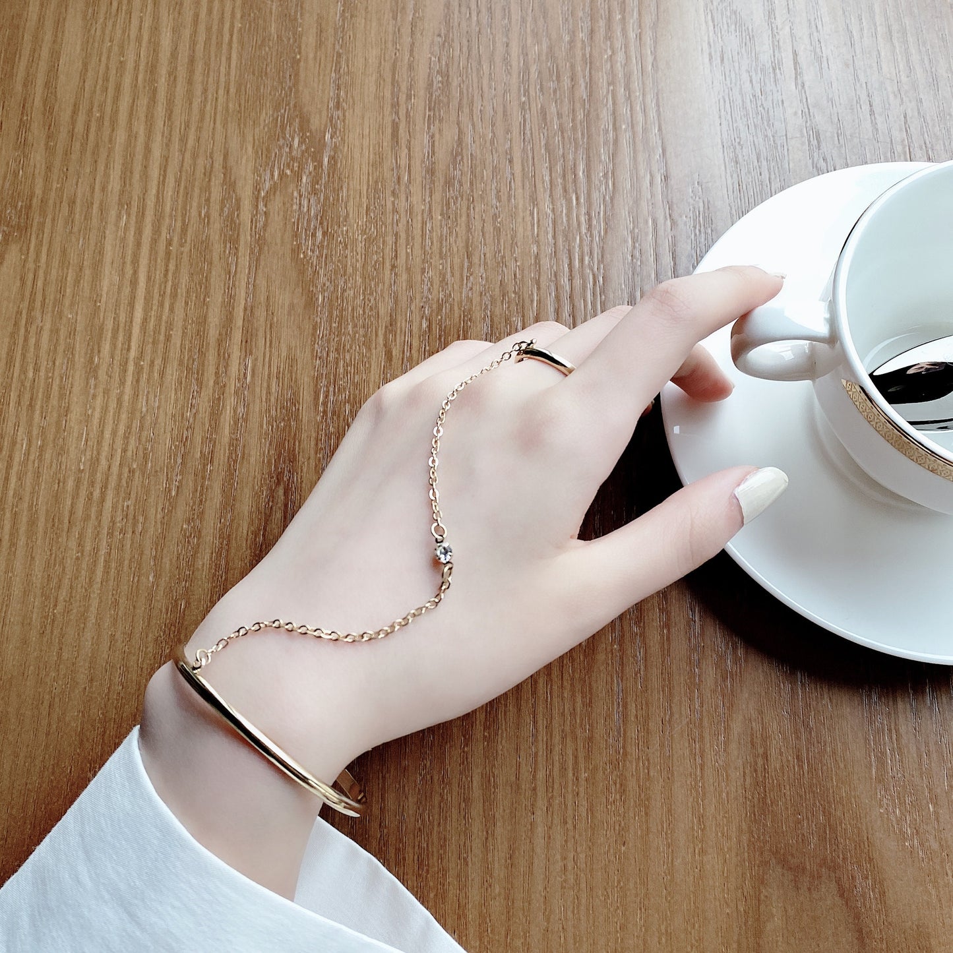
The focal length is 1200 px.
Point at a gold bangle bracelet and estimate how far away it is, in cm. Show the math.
Pixel: (272, 750)
Edge pixels: (175, 661), (361, 815)
Apparent size = sqrt((361 - 175)**2 + (815 - 661)**2) = 241 px
True size ~ 5.8 cm
Depth = focal length * true size / apparent size = 1200 * 5.8 / 241 = 28.9 cm
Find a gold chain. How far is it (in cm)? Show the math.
Pixel: (434, 530)
Edge pixels: (203, 667), (535, 338)
Apparent size = sqrt((535 - 203)**2 + (667 - 338)**2) = 467 px
True size ~ 11.6 cm
Depth = focal length * true size / apparent size = 1200 * 11.6 / 467 = 29.8 cm
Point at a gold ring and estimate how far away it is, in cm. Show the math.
Pixel: (546, 359)
Edge pixels: (520, 351), (575, 368)
Apparent size = sqrt((575 - 520)**2 + (368 - 351)**2) = 58 px
True size ~ 1.5 cm
Depth = focal length * true size / apparent size = 1200 * 1.5 / 58 = 31.0 cm
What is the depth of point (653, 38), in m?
0.39
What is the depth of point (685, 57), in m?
0.39
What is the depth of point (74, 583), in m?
0.35
